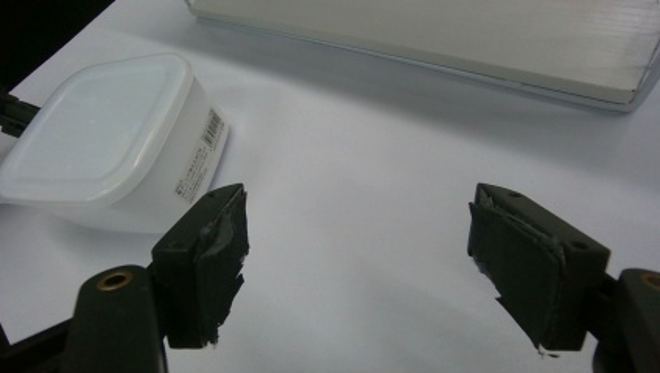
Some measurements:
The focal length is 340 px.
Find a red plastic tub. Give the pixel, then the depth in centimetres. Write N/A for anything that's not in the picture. N/A
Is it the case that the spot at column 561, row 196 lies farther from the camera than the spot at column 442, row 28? Nope.
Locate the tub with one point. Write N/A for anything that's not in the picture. column 109, row 143
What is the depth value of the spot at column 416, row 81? The camera is 23.4 cm from the spot at column 416, row 81.
